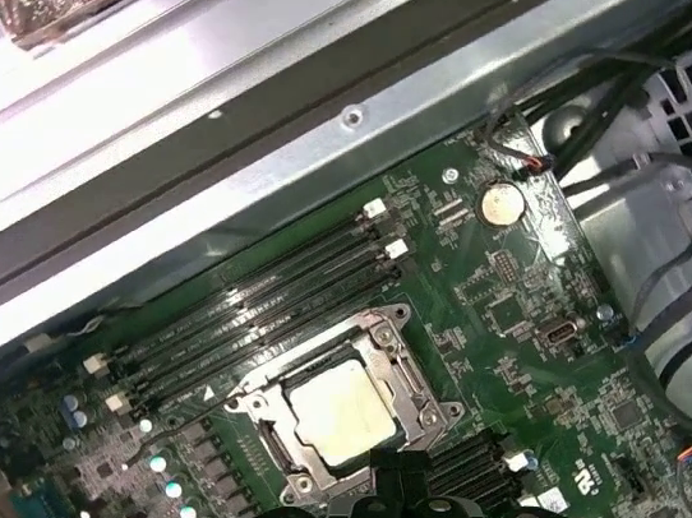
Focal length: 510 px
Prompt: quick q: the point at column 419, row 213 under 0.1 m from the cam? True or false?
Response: false

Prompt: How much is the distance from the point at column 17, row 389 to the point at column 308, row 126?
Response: 0.244 m

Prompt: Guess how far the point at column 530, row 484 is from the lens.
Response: 0.247 m

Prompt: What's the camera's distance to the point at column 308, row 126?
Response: 0.097 m

